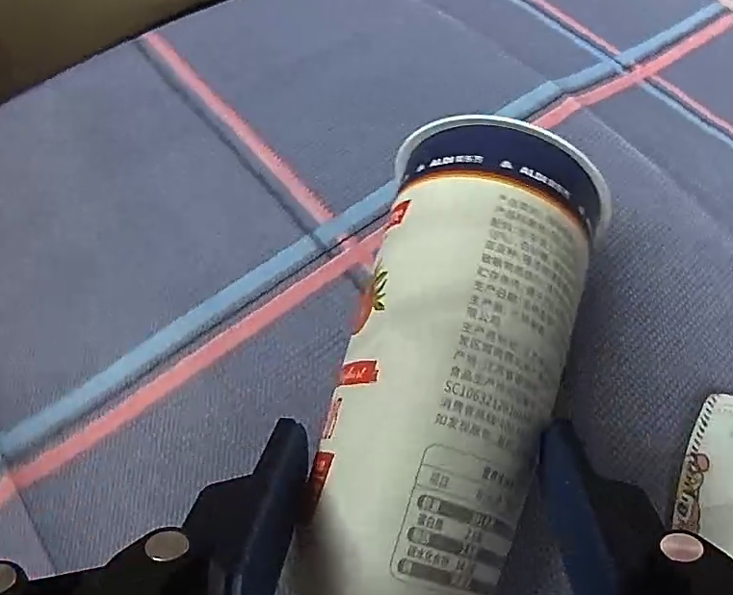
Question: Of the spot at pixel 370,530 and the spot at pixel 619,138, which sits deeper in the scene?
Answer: The spot at pixel 619,138.

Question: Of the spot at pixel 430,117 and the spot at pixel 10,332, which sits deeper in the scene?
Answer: The spot at pixel 430,117.

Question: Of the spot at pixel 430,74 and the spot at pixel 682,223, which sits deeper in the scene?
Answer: The spot at pixel 430,74.

